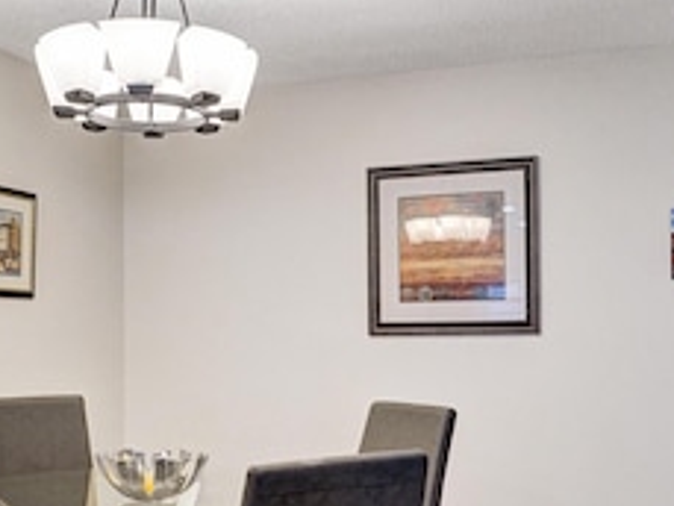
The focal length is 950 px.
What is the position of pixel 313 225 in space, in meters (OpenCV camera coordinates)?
(-0.12, -0.13, 4.55)

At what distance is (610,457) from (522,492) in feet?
1.34

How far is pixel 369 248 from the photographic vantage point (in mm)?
4446

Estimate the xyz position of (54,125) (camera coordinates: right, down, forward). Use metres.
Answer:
(-1.30, -0.58, 4.34)

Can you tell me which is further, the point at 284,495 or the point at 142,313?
the point at 142,313

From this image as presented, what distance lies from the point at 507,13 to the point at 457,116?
0.76 meters

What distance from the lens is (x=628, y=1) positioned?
3569mm

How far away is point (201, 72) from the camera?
2346 mm

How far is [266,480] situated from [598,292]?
2835mm

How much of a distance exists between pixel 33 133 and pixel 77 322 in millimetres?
895

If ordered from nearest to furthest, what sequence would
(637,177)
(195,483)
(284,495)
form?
1. (284,495)
2. (195,483)
3. (637,177)

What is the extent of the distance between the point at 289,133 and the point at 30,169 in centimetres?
123

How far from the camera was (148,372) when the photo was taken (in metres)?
4.74

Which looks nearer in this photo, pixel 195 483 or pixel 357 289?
pixel 195 483

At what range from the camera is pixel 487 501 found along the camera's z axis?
4.21m

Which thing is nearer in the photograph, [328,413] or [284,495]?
[284,495]

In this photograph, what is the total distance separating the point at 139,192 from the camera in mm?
4832

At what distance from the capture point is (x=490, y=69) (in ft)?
14.2

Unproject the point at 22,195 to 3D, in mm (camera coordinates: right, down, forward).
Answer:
(-1359, -242, 4051)

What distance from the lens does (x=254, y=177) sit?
466 cm

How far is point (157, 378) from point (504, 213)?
1887 mm

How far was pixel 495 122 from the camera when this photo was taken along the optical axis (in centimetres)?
432

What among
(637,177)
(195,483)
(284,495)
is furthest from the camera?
(637,177)
